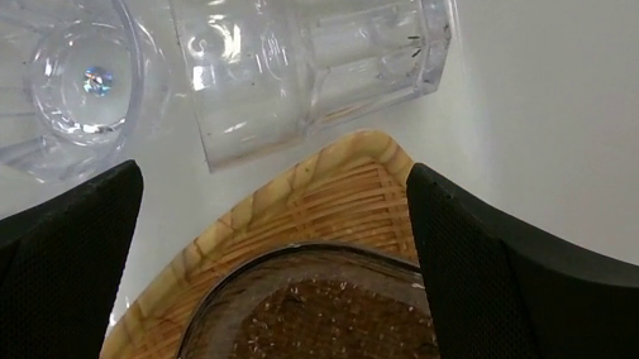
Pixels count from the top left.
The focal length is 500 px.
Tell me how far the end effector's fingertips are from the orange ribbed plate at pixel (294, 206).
5.0 centimetres.
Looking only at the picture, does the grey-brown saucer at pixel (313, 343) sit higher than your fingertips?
No.
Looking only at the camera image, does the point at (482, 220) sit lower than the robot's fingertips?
Yes.
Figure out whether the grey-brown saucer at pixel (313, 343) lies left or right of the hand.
Should be right.
